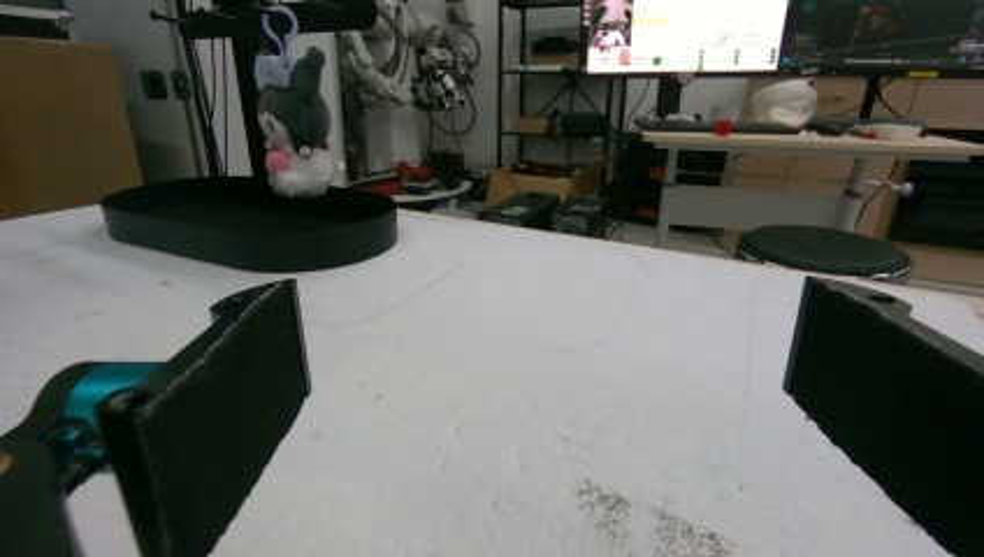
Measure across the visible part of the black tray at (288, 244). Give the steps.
Physical span ≈ 25.0 cm
Opposite edges: (107, 223), (395, 223)
Apparent span = 395 − 107 = 288 px
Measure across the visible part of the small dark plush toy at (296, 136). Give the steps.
Physical span ≈ 10.0 cm
Opposite edges: (290, 75), (302, 195)
Apparent span = √((302 − 290)² + (195 − 75)²) = 121 px
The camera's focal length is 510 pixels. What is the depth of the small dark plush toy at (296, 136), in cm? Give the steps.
Depth = focal length × physical span ÷ apparent span = 510 × 10.0 ÷ 121 = 42.1 cm
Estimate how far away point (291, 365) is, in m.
0.09
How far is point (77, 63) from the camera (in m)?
1.62
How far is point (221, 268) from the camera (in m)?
0.38
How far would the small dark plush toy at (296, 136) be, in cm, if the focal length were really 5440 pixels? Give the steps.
Depth = focal length × physical span ÷ apparent span = 5440 × 10.0 ÷ 121 = 449.6 cm
